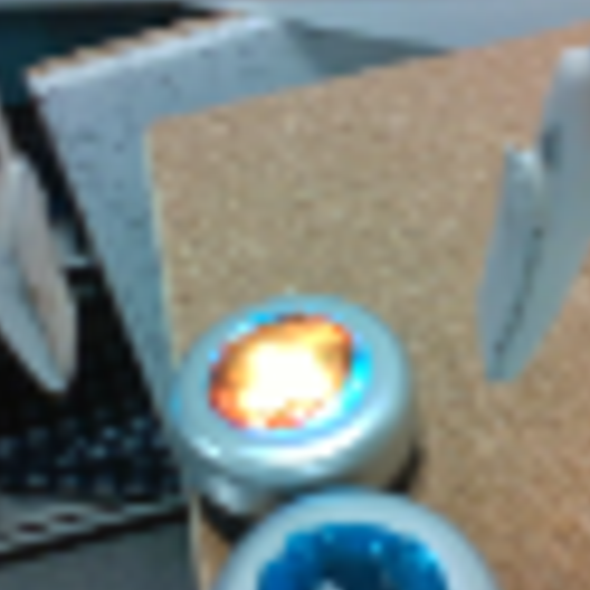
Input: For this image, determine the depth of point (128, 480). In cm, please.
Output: 173.0
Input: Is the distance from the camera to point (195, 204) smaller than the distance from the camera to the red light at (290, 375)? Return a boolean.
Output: False
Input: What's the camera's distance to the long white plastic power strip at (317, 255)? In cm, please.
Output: Long white plastic power strip not visible
